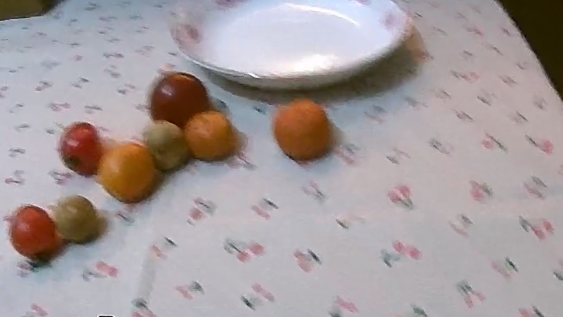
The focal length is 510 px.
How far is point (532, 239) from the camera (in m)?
0.241
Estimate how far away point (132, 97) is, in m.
0.376
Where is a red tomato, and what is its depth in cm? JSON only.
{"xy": [36, 230], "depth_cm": 26.1}
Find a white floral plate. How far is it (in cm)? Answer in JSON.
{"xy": [290, 33], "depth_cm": 40.2}
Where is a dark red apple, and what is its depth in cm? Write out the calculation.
Position in the image: (179, 98)
Opposite edges: (149, 112), (202, 83)
Apparent size = √((202 - 149)² + (112 - 83)²) = 60 px
Physical size ≈ 3.9 cm
Depth = focal length × physical size / apparent size = 510 × 3.9 / 60 = 33.1 cm
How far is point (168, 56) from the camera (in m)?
0.413
